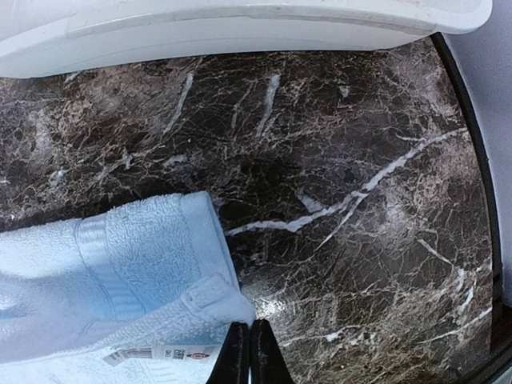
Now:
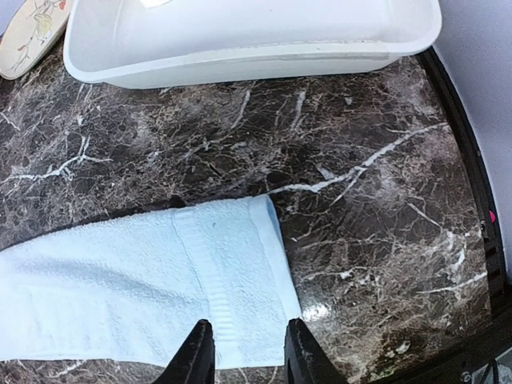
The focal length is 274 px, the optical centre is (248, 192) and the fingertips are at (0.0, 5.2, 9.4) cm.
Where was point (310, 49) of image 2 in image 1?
[308, 1]
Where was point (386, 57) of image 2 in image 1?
[428, 30]
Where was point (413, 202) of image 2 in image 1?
[424, 236]
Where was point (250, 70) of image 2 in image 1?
[195, 38]
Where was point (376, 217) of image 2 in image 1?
[377, 261]
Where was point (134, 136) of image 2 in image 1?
[33, 147]
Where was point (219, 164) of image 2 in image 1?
[146, 190]
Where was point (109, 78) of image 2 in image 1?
out of view
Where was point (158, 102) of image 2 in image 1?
[62, 94]
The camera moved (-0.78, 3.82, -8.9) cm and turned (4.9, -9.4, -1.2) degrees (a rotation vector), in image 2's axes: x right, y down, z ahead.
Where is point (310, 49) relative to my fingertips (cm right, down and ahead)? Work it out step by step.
In image 1: (308, 1)
Lens distortion: large, but it mostly cancels out here
With the camera's turn undone = (308, 1) rotated by (-4.9, 9.4, 1.2) degrees = (356, 27)
Parallax in x = 356 - 310 = 46 px
Pixels from centre = 356 - 248 = 108 px
Depth = (focal length * move right - pixels from centre * move ahead) / parallax = (274 * (-0.78) - 108 * (-8.9)) / 46 = (-213.72 - (-961.2)) / 46 = 747.48 / 46 = 16.2 cm
Right of the camera ≈ 4.1 cm
Down from the camera ≈ -9.5 cm
From the fingertips = (right, down, depth) - fingertips = (4.1, -9.5, 16.2) - (0.0, 5.2, 9.4) = (4.1, -14.7, 6.8) cm
Is that point where the fingertips would close? no
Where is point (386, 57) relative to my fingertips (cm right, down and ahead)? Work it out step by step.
In image 1: (428, 30)
Lens distortion: too large to triangulate
Estimated depth ≈ 17.0 cm
Right of the camera ≈ 10.3 cm
Down from the camera ≈ -10.1 cm
From the fingertips = (right, down, depth) - fingertips = (10.3, -10.1, 17.0) - (0.0, 5.2, 9.4) = (10.3, -15.3, 7.6) cm
Is that point where the fingertips would close? no
